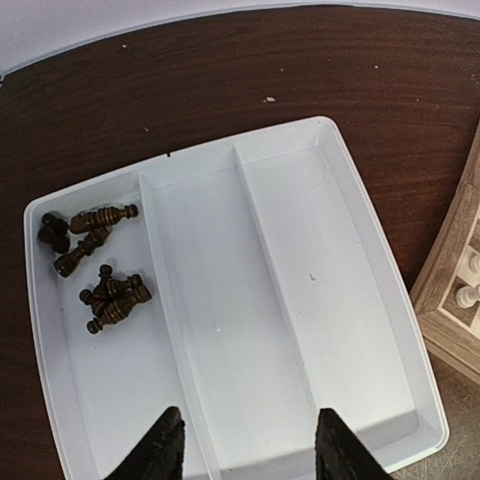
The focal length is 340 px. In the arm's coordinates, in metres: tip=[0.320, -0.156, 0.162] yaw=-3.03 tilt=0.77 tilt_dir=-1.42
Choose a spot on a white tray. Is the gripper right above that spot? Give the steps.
White tray: pixel (279, 317)
Where the gripper would land: (256, 390)
Error right in the picture ≈ 0.017 m
Error up in the picture ≈ 0.054 m
Picture right, in the arm's axes = (cos(yaw), sin(yaw)) = (cos(-3.03), sin(-3.03)) = (-0.994, -0.111)
Picture up, in the arm's axes = (-sin(yaw), cos(yaw)) = (0.111, -0.994)
Move = error right × picture right + error up × picture up = 0.017 × (-0.994, -0.111) + 0.054 × (0.111, -0.994) = (-0.011, -0.056) m
Goal = tip + move = (0.320, -0.156) + (-0.011, -0.056) = (0.309, -0.212) m
Distance to move = √((-0.011)² + (-0.056)²) = 0.057 m
Lined up (within 0.02 m)? 0.057 ≥ 0.02, so no
